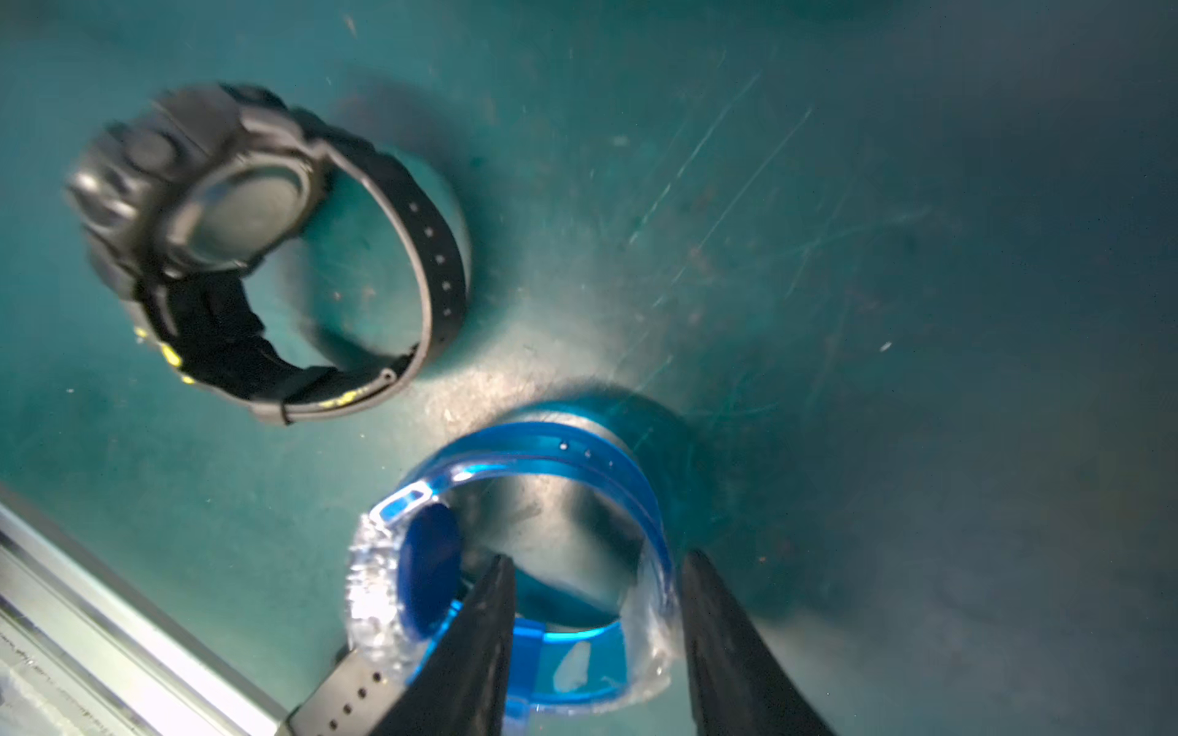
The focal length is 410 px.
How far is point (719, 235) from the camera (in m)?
0.105
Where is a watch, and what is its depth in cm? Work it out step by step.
Pixel: (202, 182)
Opposite edges: (151, 340), (384, 153)
Size in the image = √((384 − 151)² + (340 − 153)²) = 299 px
Real size ≈ 7.0 cm
Distance from the camera = focal length × real size / size in the image = 410 × 7.0 / 299 = 9.6 cm
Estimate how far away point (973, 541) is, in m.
0.097
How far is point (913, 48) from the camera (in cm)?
9.2
